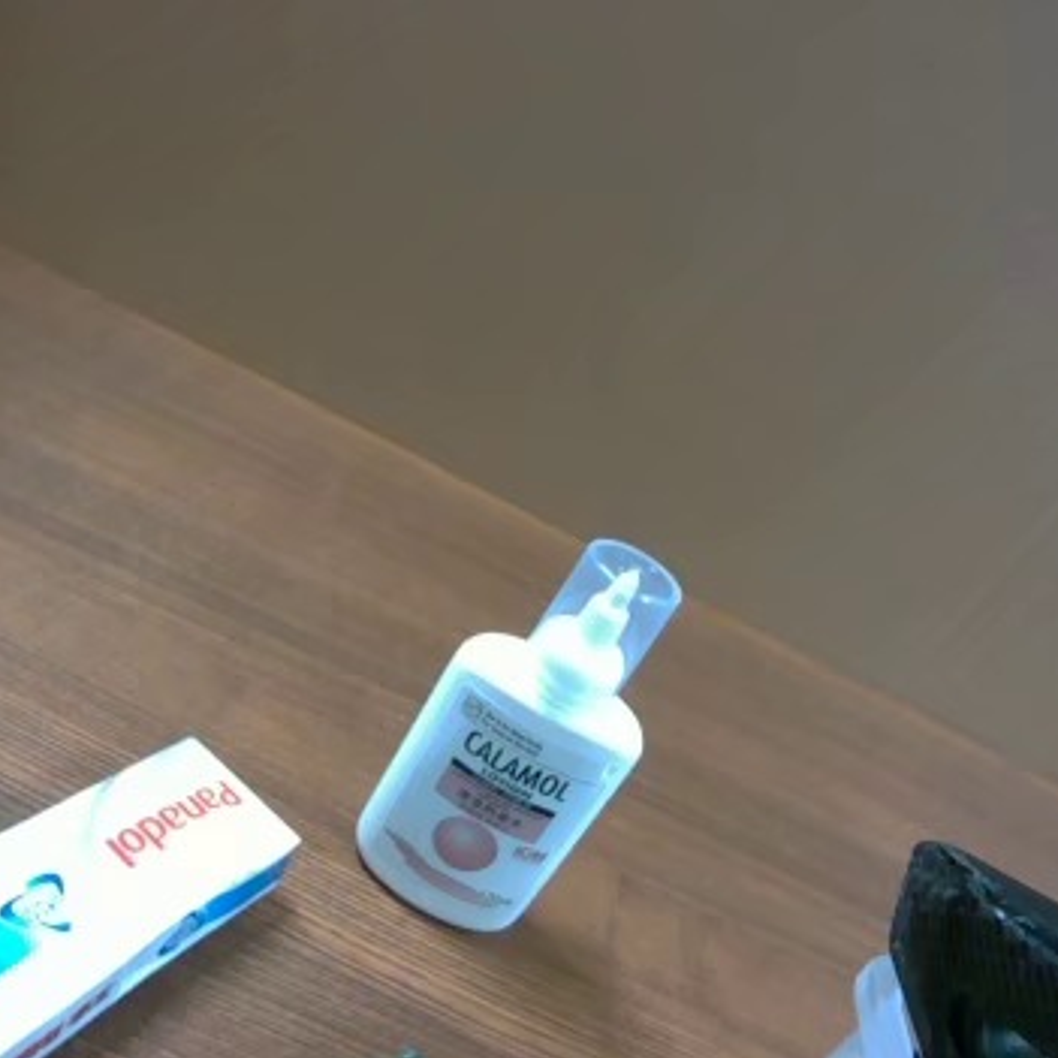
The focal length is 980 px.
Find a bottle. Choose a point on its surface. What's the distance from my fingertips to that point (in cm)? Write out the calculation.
Where the fingertips would meet: at (421, 891), depth ≈ 9.5 cm
Bottle: at (519, 752), depth ≈ 28.5 cm
Forward = object depth − fingertip depth = 28.5 − 9.5 = 19.0 cm
Right of the fingertips ≈ 2.7 cm
Down from the fingertips ≈ 2.6 cm
Distance = √(forward² + right² + down²) = √(19.0² + 2.7² + 2.6²) = 19.4 cm
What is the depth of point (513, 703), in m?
0.28
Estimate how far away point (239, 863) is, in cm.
27.3
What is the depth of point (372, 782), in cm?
36.6
